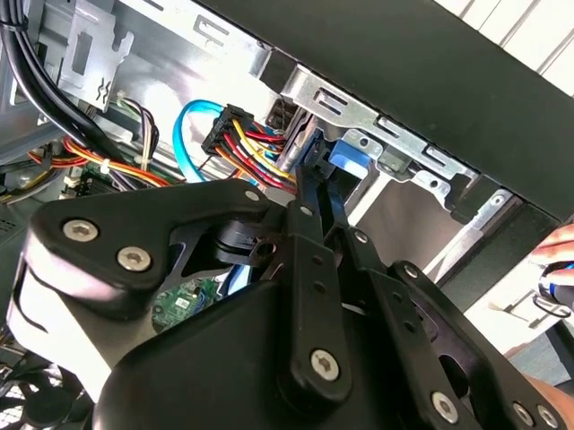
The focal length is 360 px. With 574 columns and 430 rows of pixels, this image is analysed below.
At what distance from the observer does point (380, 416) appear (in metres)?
0.067

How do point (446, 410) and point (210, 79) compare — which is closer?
point (446, 410)

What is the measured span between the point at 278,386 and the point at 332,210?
0.092m

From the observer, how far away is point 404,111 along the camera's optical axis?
122 millimetres

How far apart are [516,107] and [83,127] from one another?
0.715ft

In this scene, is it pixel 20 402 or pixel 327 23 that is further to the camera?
pixel 20 402

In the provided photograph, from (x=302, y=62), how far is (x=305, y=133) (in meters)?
0.048

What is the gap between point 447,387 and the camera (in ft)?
0.235

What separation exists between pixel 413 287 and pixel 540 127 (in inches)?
2.86

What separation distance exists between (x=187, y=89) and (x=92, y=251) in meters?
0.253

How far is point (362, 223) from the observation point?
1.026ft

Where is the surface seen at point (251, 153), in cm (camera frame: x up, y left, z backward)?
(2.6, 1.5, -15.8)

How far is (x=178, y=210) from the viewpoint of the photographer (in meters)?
0.091

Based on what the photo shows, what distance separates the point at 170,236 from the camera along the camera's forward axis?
0.278 ft

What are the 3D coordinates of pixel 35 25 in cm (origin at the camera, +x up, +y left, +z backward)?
(13.9, 18.5, -26.0)

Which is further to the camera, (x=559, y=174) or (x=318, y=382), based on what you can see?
(x=559, y=174)

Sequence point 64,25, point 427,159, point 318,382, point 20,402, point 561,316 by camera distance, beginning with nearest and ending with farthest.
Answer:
point 318,382 < point 427,159 < point 64,25 < point 20,402 < point 561,316

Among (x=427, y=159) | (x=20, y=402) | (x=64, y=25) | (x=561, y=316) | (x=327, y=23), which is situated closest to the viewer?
(x=327, y=23)

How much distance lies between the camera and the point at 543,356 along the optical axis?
147.2cm

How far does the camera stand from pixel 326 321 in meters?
0.074

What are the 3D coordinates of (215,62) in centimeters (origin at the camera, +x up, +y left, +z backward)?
(11.9, 5.6, -27.9)

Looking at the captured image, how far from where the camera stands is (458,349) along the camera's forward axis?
0.097m

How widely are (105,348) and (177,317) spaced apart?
0.354 m
